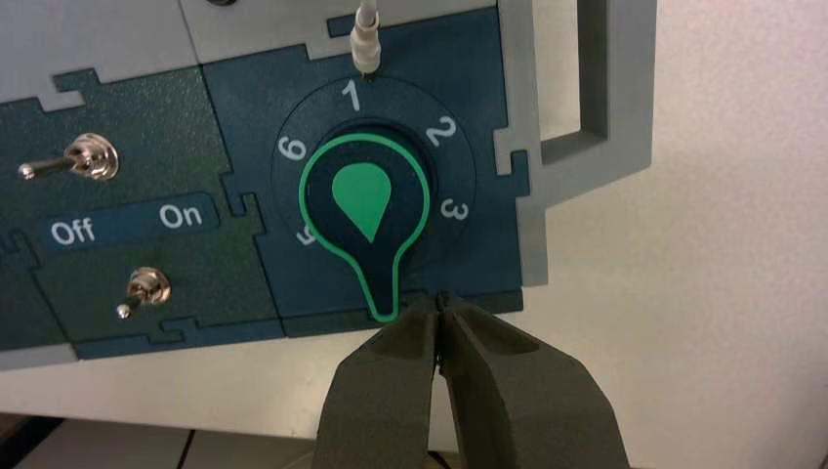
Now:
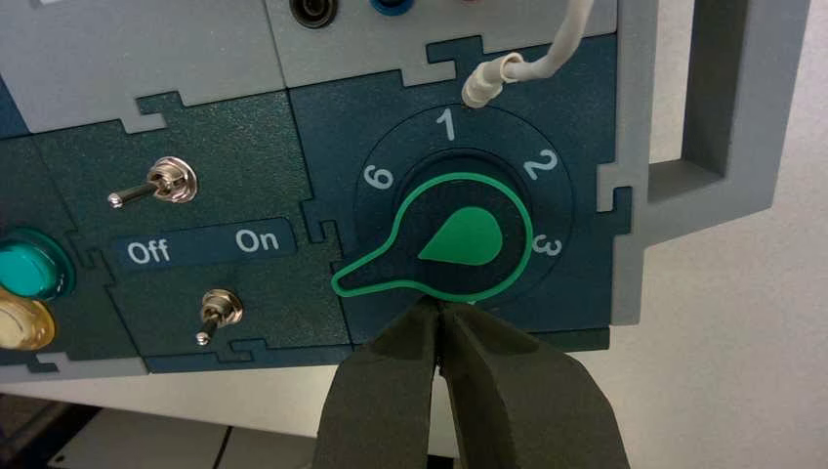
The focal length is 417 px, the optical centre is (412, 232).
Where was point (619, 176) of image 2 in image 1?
[514, 140]
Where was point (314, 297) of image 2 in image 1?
[240, 271]
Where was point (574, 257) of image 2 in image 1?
[482, 221]
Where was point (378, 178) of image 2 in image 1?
[292, 149]
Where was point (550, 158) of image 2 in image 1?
[449, 125]
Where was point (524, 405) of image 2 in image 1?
on the gripper
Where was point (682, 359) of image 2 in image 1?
[618, 335]
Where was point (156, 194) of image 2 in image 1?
[74, 169]
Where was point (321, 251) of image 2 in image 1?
[243, 224]
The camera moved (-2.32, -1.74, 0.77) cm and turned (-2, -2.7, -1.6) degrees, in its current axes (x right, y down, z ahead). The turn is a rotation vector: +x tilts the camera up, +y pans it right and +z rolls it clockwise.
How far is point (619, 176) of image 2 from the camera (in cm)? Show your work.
Same point in image 1: (514, 140)
Lens distortion: small
With the camera's turn undone = (514, 140) rotated by (2, 2.7, 1.6) degrees = (539, 127)
Shift in x = 539 - 619 = -80 px
Pixels from centre = 539 - 412 = 127 px
Depth = (focal length * move right - pixels from centre * move ahead) / shift = (417 * (-2.32) - 127 * 0.77) / (-80) = (-967.44 - 97.79) / (-80) = -1065.23 / (-80) = 13.3 cm
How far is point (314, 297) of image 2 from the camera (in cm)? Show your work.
Same point in image 1: (240, 271)
Lens distortion: small
With the camera's turn undone = (240, 271) rotated by (2, 2.7, 1.6) degrees = (262, 251)
Shift in x = 262 - 314 = -52 px
Pixels from centre = 262 - 412 = -150 px
Depth = (focal length * move right - pixels from centre * move ahead) / shift = (417 * (-2.32) - (-150) * 0.77) / (-52) = (-967.44 - (-115.5)) / (-52) = -851.94 / (-52) = 16.4 cm
